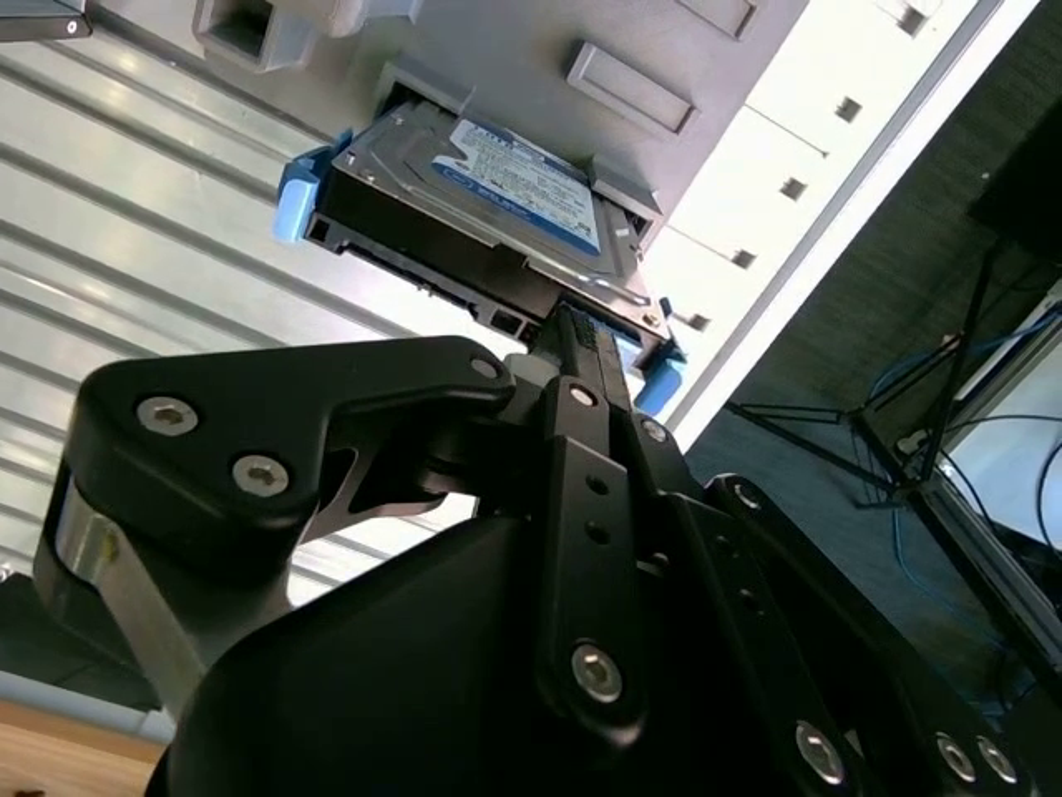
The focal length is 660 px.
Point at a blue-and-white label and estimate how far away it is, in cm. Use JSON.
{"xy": [503, 166], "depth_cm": 23.1}
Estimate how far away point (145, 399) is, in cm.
7.6
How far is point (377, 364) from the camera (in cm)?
10.2
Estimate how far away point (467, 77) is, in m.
0.28
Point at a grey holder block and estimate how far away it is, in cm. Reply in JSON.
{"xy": [609, 82], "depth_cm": 27.5}
